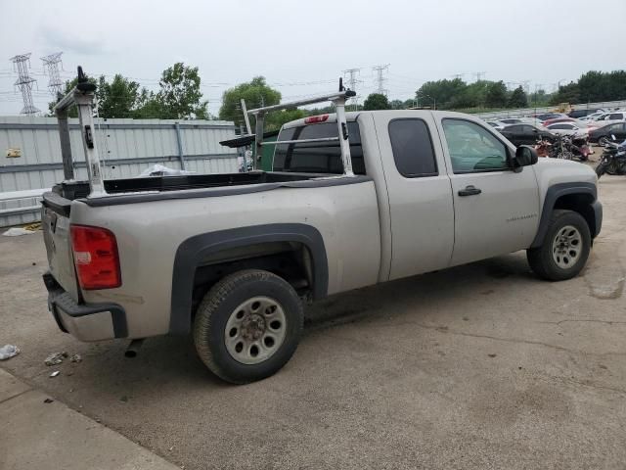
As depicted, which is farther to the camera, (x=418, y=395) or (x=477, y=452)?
(x=418, y=395)

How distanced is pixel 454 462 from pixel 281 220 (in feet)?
5.94

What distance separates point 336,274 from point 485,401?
1.34 metres

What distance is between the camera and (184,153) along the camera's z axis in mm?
15016

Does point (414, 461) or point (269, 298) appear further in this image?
point (269, 298)

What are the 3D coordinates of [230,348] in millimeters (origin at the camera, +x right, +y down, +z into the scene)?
(-554, 757, 3420)

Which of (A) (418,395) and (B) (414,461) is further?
(A) (418,395)

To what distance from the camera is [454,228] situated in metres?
4.47

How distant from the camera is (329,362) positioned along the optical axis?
12.8 ft

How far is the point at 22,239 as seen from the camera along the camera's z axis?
31.6ft

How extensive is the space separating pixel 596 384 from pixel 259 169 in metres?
3.75

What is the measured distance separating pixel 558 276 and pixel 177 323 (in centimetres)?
414

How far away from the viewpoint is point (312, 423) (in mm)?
3070

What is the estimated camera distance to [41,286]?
6.34 metres

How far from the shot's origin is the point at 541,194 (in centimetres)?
512

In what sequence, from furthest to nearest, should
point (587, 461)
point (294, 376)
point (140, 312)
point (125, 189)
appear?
point (125, 189) > point (294, 376) > point (140, 312) > point (587, 461)

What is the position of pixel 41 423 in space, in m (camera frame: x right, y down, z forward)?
(-1.70, 1.18, 3.20)

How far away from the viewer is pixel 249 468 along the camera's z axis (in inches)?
106

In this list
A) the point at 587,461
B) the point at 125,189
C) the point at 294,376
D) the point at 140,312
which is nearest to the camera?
the point at 587,461

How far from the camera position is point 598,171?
15133 mm

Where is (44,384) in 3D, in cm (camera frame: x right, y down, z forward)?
(-198, 110, 376)

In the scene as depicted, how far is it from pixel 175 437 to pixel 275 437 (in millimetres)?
588

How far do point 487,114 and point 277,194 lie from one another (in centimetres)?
6264
